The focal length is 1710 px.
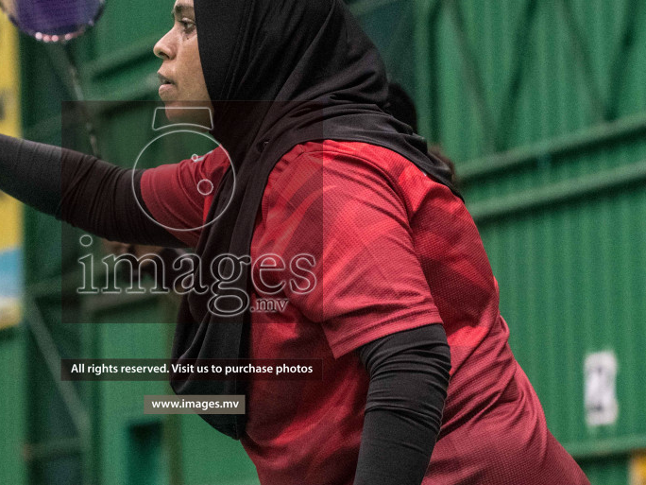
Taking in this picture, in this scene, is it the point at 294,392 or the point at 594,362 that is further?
the point at 594,362

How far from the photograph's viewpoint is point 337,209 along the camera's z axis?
235 centimetres

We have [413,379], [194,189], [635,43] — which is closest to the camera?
[413,379]

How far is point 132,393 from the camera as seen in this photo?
1271 centimetres

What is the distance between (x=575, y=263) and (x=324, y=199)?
805cm

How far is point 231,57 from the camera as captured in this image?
2521 millimetres

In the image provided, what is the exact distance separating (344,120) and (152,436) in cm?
1173

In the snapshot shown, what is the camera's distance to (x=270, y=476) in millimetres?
2471

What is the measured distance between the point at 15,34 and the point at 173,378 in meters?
13.5

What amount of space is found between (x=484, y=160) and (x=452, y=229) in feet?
27.8

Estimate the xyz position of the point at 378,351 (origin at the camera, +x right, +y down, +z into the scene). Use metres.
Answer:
(0.07, 0.14, 2.26)

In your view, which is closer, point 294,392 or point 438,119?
point 294,392

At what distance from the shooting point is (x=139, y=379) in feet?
9.02

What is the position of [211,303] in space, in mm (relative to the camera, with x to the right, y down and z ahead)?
(-167, 91, 2551)

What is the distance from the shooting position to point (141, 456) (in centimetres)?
1395

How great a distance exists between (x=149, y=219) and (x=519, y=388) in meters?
0.67

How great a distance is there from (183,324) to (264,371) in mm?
202

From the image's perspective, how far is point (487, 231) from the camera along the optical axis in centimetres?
1090

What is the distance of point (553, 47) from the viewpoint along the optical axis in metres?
10.6

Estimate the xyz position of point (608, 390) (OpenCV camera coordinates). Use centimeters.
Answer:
(164, 86, 1000)

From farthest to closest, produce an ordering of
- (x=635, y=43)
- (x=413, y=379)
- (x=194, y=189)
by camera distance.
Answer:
1. (x=635, y=43)
2. (x=194, y=189)
3. (x=413, y=379)

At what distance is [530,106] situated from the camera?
1072 centimetres
